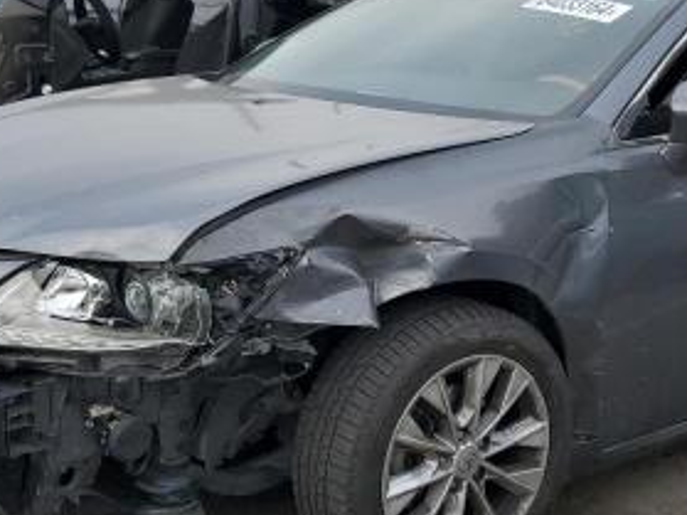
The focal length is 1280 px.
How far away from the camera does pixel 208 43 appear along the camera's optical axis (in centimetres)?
654

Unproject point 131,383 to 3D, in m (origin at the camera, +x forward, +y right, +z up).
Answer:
(2.78, -0.46, -0.27)

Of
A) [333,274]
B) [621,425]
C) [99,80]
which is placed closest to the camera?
[333,274]

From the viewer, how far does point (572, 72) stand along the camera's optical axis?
140 inches

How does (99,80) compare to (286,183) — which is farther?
(99,80)

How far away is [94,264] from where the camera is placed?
9.20ft

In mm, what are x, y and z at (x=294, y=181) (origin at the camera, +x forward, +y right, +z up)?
(2949, -113, 176)

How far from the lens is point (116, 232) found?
2.81m

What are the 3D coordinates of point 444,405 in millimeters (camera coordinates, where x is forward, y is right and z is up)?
(3037, 241, -353)

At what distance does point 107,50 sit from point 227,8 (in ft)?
2.16

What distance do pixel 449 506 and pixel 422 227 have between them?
27.1 inches

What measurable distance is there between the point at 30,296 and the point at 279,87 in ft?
4.80

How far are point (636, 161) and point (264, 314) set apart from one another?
1.15 metres

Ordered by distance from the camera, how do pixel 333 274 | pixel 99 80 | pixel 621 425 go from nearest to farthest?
pixel 333 274
pixel 621 425
pixel 99 80

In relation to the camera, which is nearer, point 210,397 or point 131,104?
point 210,397

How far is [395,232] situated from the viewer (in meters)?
2.96

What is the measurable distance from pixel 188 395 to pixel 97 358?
0.25 meters

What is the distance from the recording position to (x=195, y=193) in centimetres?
292

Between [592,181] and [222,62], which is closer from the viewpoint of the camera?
[592,181]

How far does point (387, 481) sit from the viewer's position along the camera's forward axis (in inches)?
117

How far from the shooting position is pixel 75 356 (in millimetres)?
2729

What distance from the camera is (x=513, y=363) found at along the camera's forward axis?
312 cm

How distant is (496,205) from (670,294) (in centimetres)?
64
